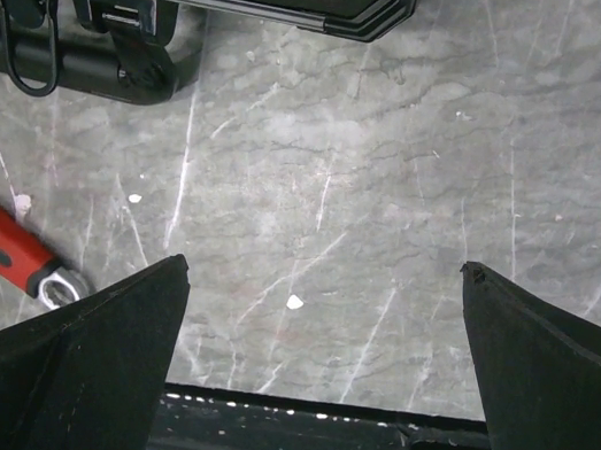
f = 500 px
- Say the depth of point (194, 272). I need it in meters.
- 0.296 m.
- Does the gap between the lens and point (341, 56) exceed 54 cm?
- No.
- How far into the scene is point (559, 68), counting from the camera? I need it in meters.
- 0.193 m.
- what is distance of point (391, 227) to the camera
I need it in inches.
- 9.7 in.
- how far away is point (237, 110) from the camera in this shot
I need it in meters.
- 0.244 m.
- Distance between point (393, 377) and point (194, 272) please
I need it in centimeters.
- 13.0 cm.
